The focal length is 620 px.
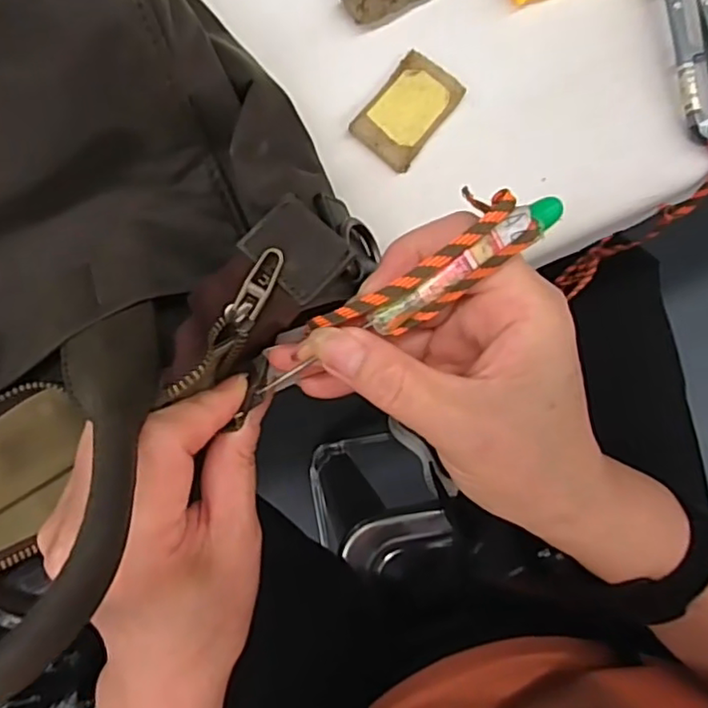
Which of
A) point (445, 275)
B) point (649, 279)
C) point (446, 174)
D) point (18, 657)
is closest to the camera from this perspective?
point (18, 657)

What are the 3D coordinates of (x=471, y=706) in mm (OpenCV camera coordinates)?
(67, 201, 354)

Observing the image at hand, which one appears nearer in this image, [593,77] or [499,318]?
[499,318]

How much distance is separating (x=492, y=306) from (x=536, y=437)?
0.150 feet

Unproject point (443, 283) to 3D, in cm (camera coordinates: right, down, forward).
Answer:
(2.9, -2.3, 20.1)

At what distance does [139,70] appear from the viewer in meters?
0.20

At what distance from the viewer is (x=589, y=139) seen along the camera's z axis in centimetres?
27.7

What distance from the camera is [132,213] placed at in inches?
9.61

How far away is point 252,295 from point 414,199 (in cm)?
10.2

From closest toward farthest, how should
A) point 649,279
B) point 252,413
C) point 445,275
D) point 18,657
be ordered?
point 18,657 → point 445,275 → point 252,413 → point 649,279

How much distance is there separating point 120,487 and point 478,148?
206 millimetres

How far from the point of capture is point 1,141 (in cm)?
20.5

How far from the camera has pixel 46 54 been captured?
189mm

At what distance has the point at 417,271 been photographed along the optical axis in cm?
19.7

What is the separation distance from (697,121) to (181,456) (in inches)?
10.17

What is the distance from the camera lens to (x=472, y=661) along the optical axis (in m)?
0.38

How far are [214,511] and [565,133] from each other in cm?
22.0

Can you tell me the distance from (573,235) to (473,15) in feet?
0.36

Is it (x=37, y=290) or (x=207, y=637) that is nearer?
(x=207, y=637)

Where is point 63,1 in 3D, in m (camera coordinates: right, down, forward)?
(-0.085, -0.103, 0.181)

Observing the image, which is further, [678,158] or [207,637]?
[678,158]

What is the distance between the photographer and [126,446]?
0.18 meters

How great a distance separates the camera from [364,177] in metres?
0.28
